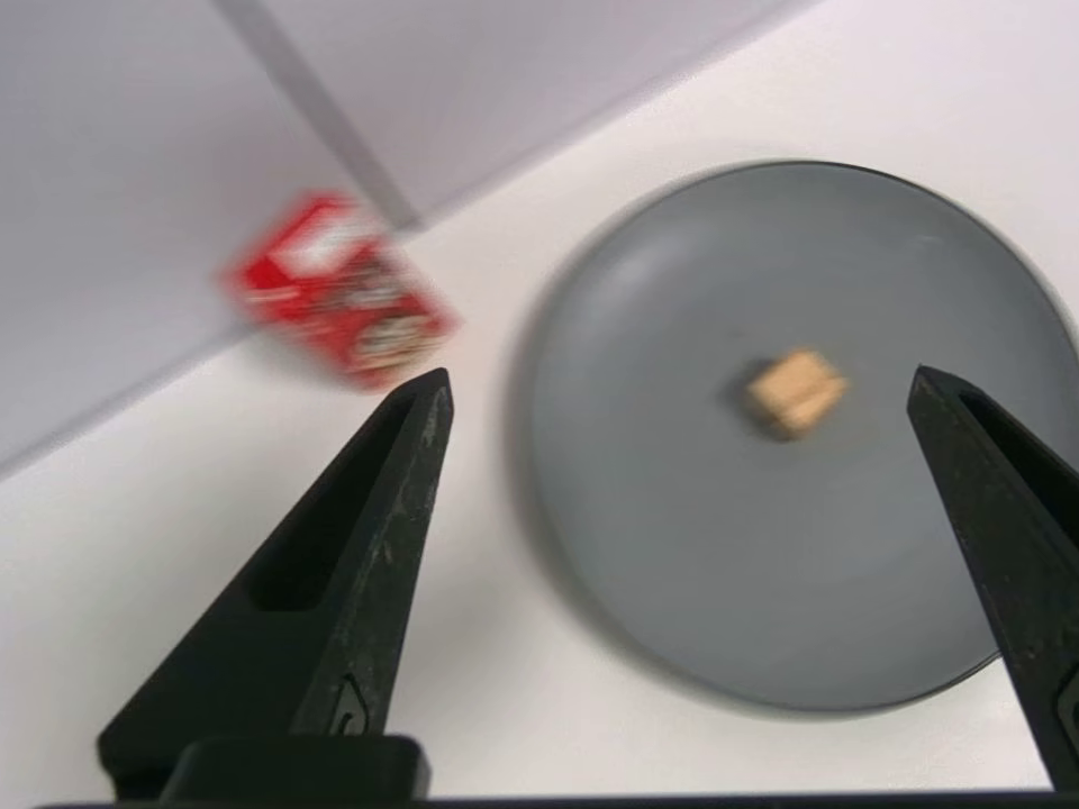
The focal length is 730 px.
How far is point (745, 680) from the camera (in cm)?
27.3
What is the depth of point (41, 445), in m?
0.36
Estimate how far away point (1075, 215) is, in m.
0.33
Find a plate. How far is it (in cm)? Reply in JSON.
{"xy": [758, 548], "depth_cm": 29.7}
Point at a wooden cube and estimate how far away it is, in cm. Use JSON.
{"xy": [798, 389], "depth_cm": 28.8}
